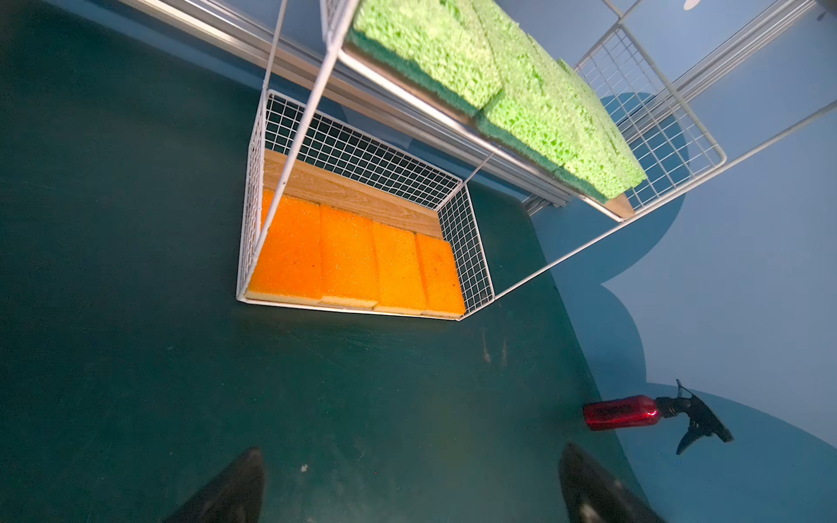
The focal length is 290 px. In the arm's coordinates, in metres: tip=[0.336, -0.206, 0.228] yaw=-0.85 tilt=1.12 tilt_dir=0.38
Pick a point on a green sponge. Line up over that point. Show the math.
Green sponge: at (425, 37)
Going straight down, the gripper lands at: (264, 471)
Gap right in the image ~ -0.030 m, ignoring height (the point only appears right of the landing spot because of the viewpoint)
Gap up in the image ~ 0.119 m
Image right, in the arm's axes = (cos(yaw), sin(yaw)) = (cos(-0.85), sin(-0.85)) = (0.660, -0.751)
Image up, in the arm's axes = (-sin(yaw), cos(yaw)) = (0.751, 0.660)
Move = gap right * image right + gap up * image up = -0.030 * (0.660, -0.751) + 0.119 * (0.751, 0.660) = (0.070, 0.101) m
Goal = tip + move = (0.336, -0.206) + (0.070, 0.101) = (0.406, -0.105) m
Length of the move = sqrt(0.070**2 + 0.101**2) = 0.123 m
Lined up before the move (within 0.02 m)? 0.123 >= 0.02, so no
